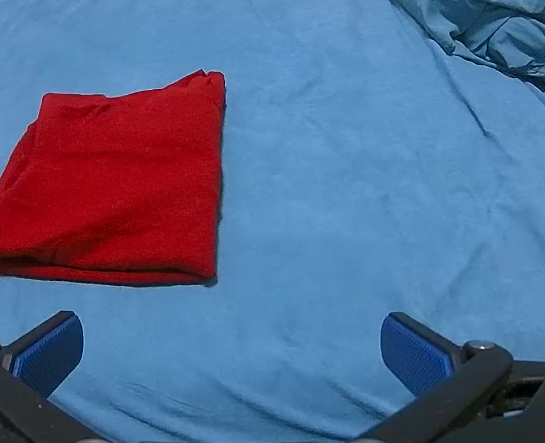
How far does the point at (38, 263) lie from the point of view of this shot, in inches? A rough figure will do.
15

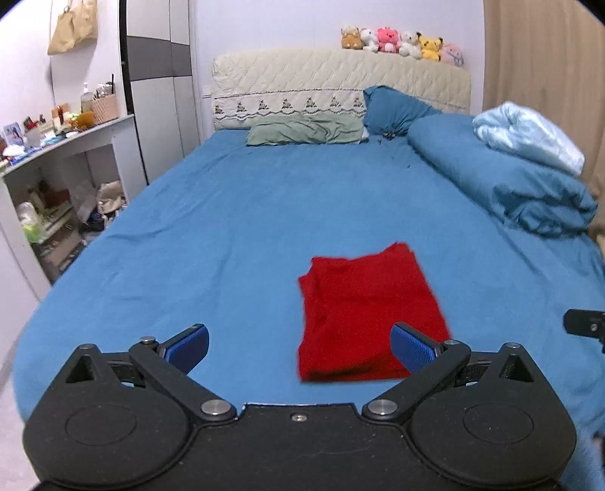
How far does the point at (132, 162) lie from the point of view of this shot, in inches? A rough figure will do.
41

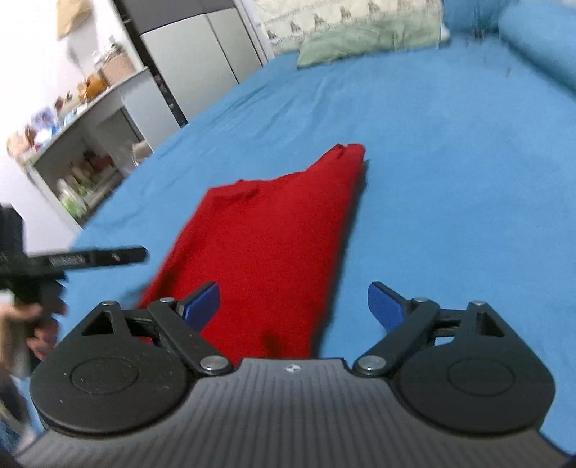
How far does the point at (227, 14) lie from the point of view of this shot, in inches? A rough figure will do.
46

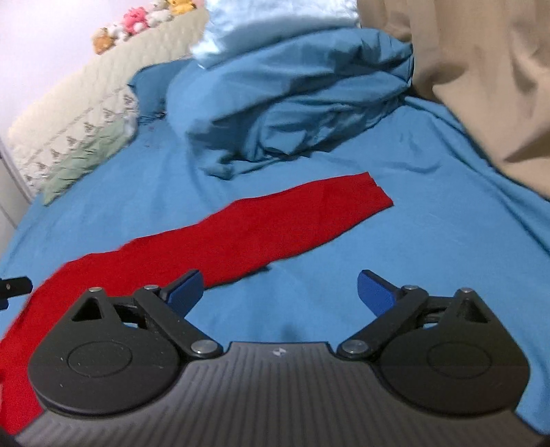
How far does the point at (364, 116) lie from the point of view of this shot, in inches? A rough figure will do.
18

